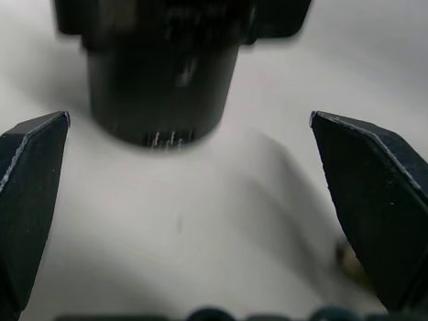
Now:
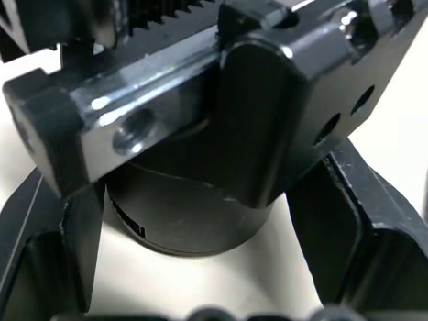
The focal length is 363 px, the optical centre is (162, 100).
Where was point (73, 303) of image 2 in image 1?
on the gripper
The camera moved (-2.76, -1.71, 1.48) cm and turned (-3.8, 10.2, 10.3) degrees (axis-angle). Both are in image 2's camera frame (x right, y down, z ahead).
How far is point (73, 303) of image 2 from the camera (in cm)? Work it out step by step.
Same point in image 1: it moves with the camera, so can't triangulate
Depth by eye ≈ 6.8 cm
